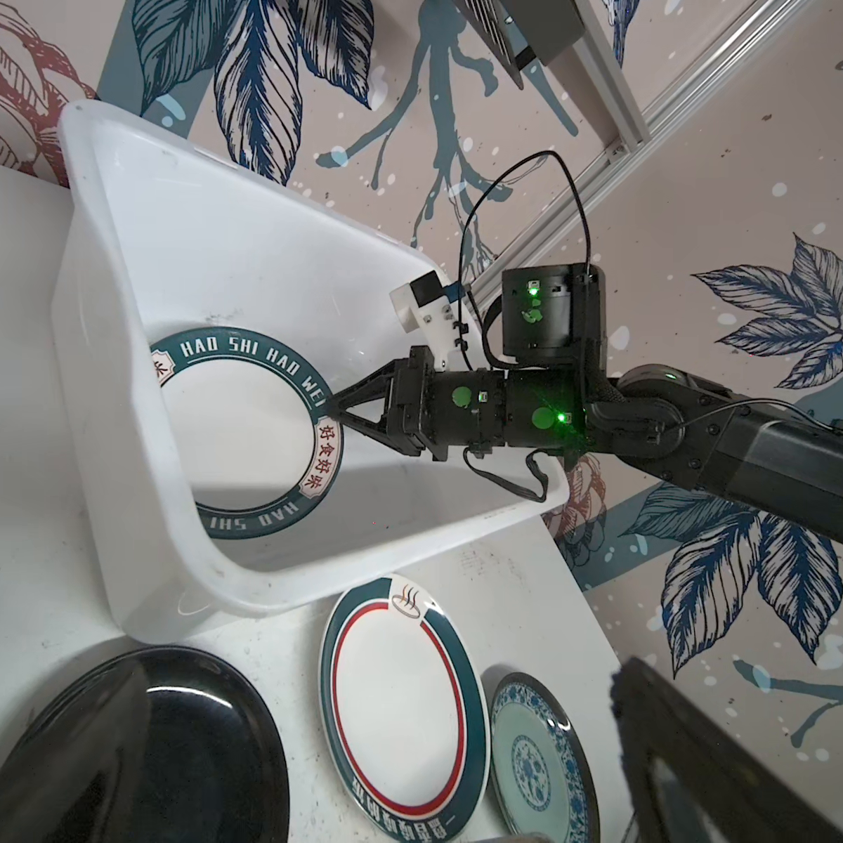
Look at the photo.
Q1. How should the gripper move laterally to back off from the teal-rimmed plate @ (402,697): to the right or to the left?
A1. left

Q2. In terms of the image's left and right, which way does the black plate @ (215,768) go to reach the teal-rimmed plate @ (402,697)?
A2. right

Q3. Does the gripper undershoot the black plate @ (215,768) with its fingertips when it advances 40 millimetres in its pointing direction? Return a boolean.
A3. true

